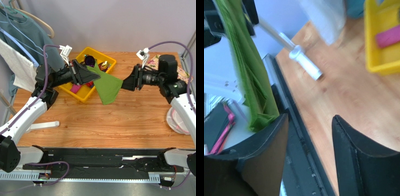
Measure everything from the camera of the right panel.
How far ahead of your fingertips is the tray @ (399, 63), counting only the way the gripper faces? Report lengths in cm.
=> Projected onto the approach axis, the distance from the fingertips to the tray @ (399, 63) comes to 22.0 cm.
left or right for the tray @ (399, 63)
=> Measured against the claw, the tray @ (399, 63) lies right.
